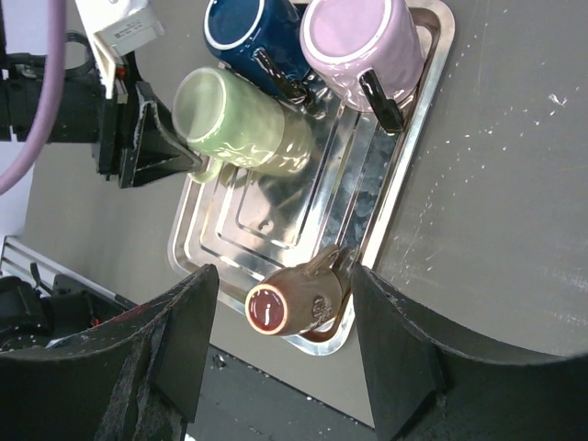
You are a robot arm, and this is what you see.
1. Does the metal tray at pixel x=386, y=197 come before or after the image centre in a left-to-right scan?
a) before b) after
b
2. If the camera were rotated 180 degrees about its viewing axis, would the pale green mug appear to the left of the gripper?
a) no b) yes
a
